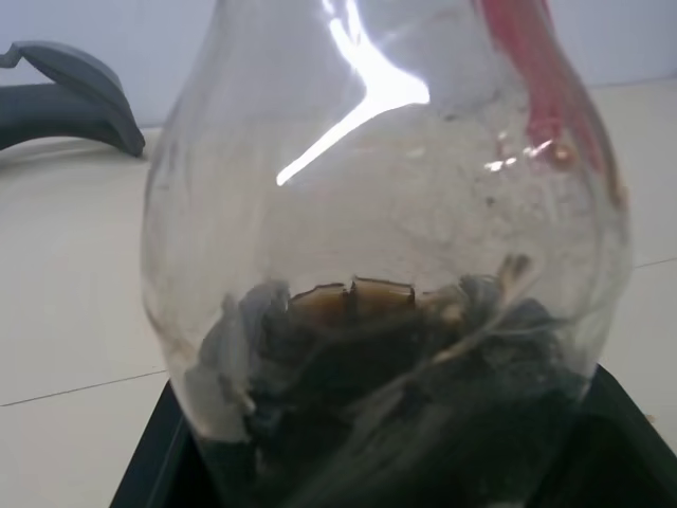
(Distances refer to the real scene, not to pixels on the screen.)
How much is the distance from pixel column 53, row 396 to pixel column 7, row 56?
=> 287 mm
Please determine how far apart pixel column 90, row 405 and pixel column 666, row 428 are.
=> 223 mm
quick q: pixel column 655, row 463 farther from cam than pixel column 666, row 428? Write 1 for yes and 0 for no.
=> 0
Give me the direct distance from pixel column 598, row 380 to pixel column 655, row 463.
=> 14 mm
how far away is pixel column 7, row 56 from the camera in this shot
=> 311 mm
Along the optical axis, what's the offset from pixel column 598, row 380 to pixel column 53, row 396?
=> 101 mm
Which one is more in the foreground, pixel column 90, row 405 or pixel column 65, row 44?
=> pixel column 90, row 405
